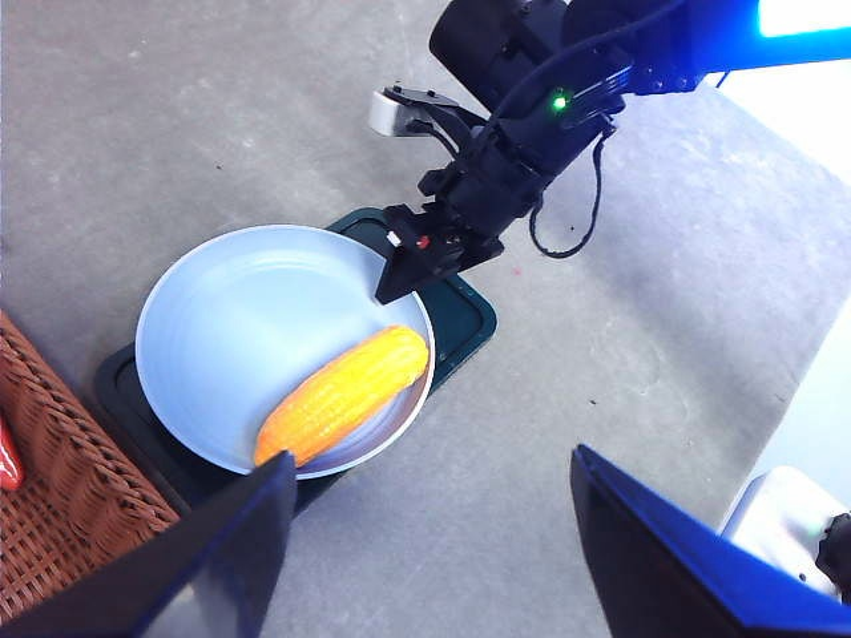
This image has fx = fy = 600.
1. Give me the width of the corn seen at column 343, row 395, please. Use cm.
about 4.6 centimetres
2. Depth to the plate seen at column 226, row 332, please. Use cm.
about 44.6 centimetres
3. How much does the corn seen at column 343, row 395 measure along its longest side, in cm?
about 13.7 centimetres
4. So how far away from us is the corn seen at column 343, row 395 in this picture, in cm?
about 39.7 centimetres
